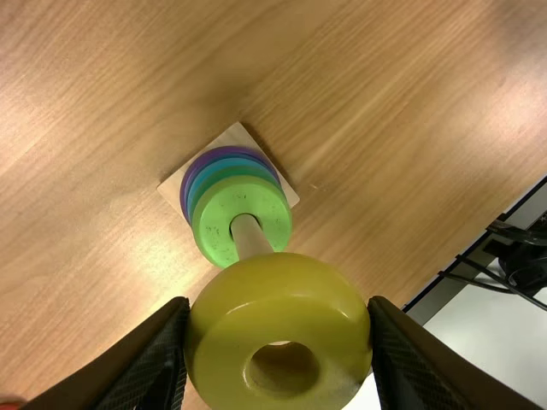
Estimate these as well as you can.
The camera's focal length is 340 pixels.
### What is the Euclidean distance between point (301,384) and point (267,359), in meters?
0.011 m.

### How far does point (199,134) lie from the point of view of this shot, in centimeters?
27.4 cm.

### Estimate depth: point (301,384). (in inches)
3.2 in.

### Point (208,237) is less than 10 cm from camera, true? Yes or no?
No.

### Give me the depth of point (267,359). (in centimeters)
8.7 cm.

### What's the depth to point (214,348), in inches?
2.9 in.

